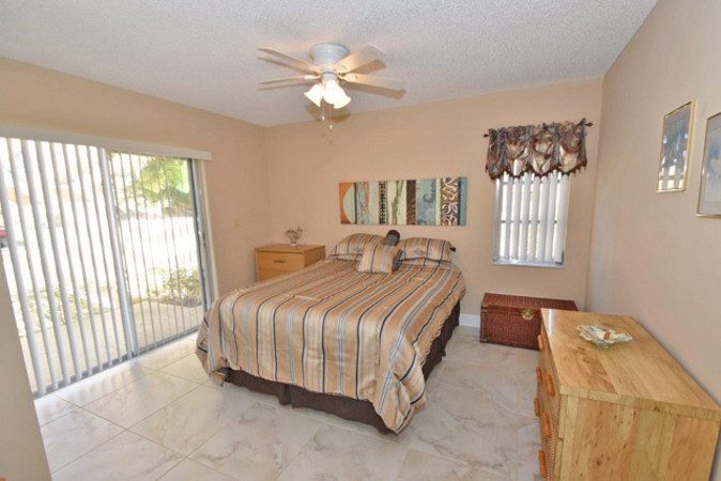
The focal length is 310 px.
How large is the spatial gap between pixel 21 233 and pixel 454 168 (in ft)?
12.1

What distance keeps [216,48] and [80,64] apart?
3.58 ft

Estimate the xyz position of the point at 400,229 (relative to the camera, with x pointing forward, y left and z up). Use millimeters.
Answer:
(3705, -483, 135)

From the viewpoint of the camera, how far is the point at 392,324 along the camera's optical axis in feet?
5.96

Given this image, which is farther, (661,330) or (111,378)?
(111,378)

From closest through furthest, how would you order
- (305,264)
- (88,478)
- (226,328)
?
1. (88,478)
2. (226,328)
3. (305,264)

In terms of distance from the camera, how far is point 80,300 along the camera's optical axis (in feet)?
8.24

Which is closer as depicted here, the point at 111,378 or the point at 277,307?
the point at 277,307

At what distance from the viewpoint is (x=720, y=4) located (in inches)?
44.7

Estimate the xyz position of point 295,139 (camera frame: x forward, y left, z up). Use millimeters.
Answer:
(4199, 883, 1378)

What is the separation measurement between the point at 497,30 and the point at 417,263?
2.08 metres

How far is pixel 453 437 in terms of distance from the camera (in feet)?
6.01

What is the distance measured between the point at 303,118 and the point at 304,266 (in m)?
1.89

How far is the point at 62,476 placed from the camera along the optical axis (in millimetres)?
1628

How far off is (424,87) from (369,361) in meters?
2.50

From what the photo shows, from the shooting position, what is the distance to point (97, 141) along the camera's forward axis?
8.30 ft

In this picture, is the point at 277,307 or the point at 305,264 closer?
the point at 277,307

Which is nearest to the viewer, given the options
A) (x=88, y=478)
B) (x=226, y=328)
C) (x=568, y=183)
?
(x=88, y=478)

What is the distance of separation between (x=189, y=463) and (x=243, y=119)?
3.61m

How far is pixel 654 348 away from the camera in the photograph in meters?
1.41

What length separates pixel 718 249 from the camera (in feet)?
3.56

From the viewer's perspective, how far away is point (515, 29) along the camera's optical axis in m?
1.95

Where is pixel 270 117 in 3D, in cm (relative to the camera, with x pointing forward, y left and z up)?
(385, 113, 155)
